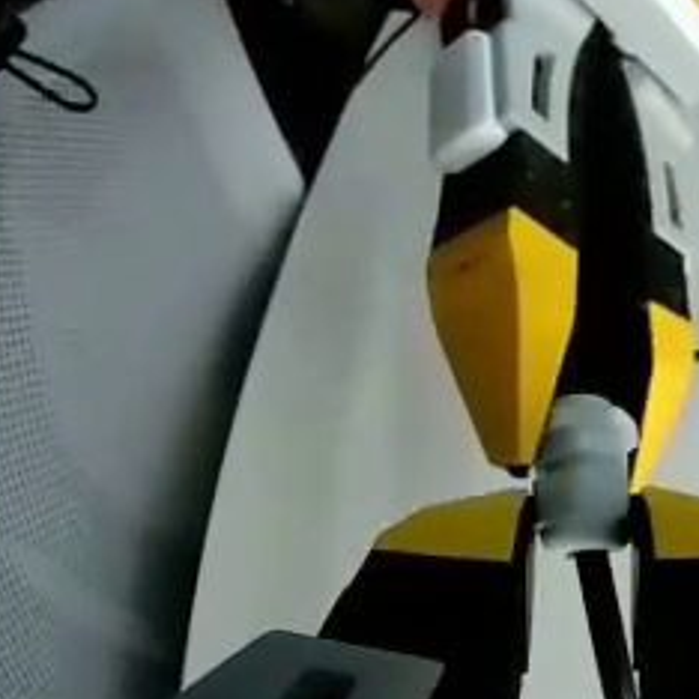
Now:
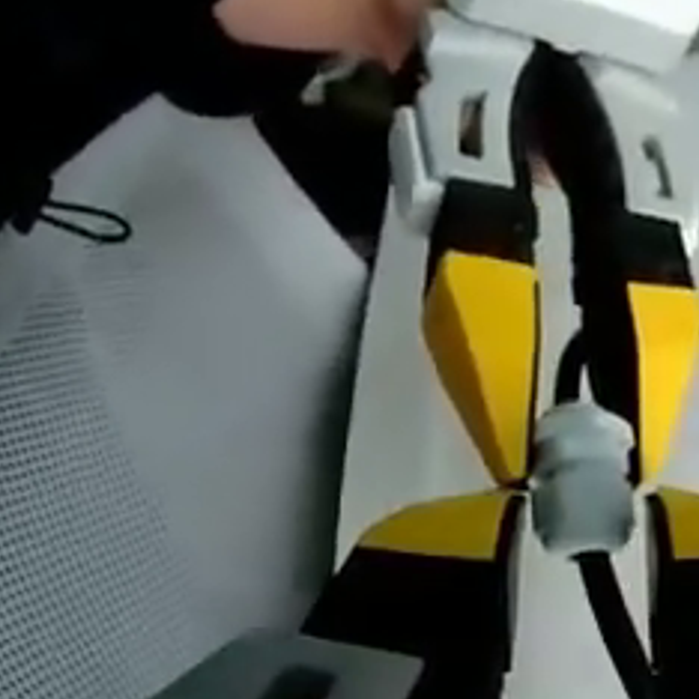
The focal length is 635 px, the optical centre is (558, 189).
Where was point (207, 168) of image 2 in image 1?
[174, 45]
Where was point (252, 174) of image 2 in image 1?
[216, 62]
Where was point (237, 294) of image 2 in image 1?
[175, 182]
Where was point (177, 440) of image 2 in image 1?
[85, 326]
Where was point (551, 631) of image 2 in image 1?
hidden
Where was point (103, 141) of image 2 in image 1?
out of view
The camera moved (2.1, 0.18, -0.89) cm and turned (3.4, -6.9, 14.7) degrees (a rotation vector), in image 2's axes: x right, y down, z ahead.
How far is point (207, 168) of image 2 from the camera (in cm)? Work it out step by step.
In image 1: (174, 45)
Lens distortion: too large to triangulate
Depth by eye ≈ 31.1 cm
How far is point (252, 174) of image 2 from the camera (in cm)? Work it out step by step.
In image 1: (216, 62)
Lens distortion: too large to triangulate
Depth by eye ≈ 34.0 cm
